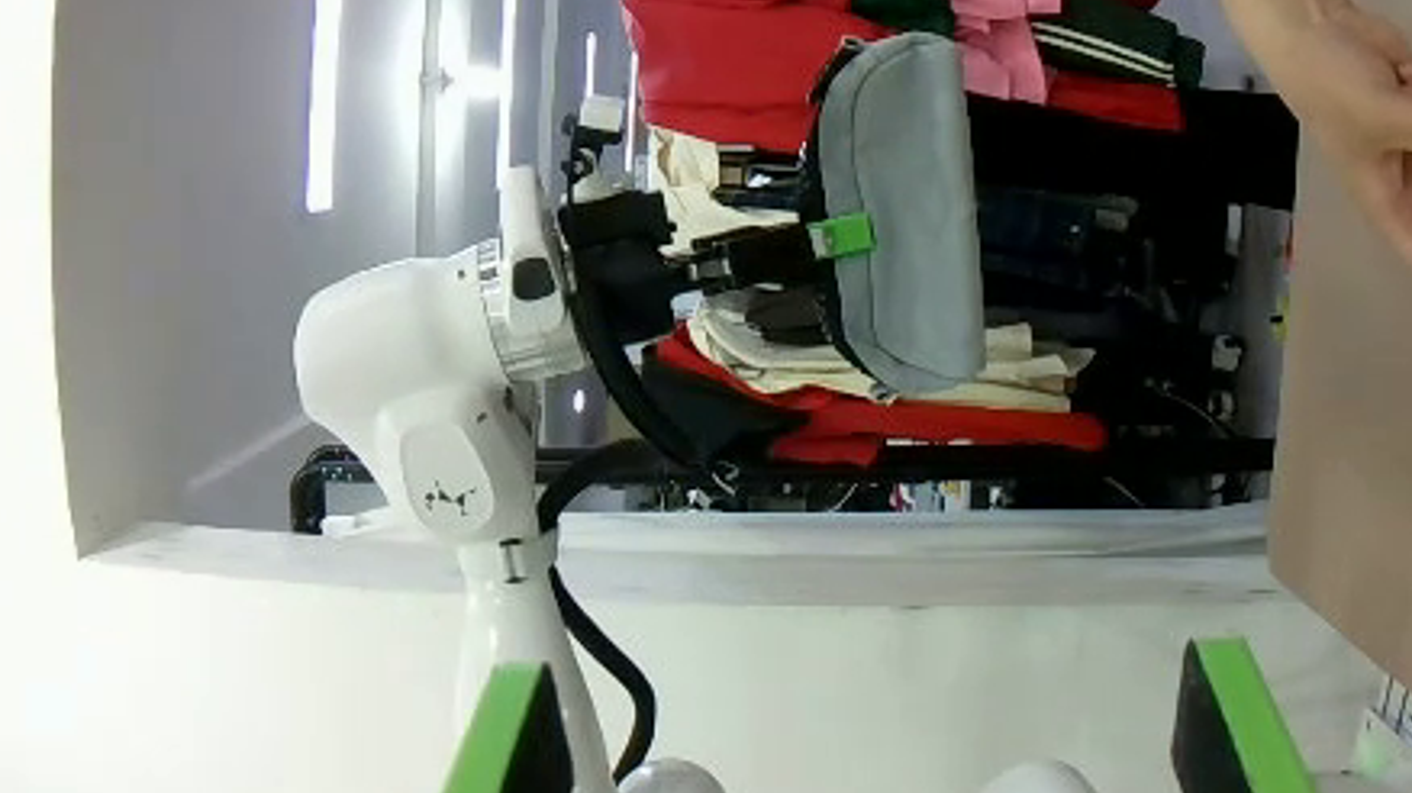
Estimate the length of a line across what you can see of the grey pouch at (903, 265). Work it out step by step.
Physical size ≈ 21.1 cm
Edge pixels: (880, 45), (917, 394)
Apparent size = √((917 − 880)² + (394 − 45)²) = 351 px
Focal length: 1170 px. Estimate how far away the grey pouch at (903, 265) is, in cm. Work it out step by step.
Distance from the camera = focal length × physical size / apparent size = 1170 × 21.1 / 351 = 70.3 cm
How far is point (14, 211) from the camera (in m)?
1.652
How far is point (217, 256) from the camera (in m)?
2.336
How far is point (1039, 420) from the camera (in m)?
2.003
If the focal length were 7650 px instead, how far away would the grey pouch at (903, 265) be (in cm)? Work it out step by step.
Distance from the camera = focal length × physical size / apparent size = 7650 × 21.1 / 351 = 459.9 cm
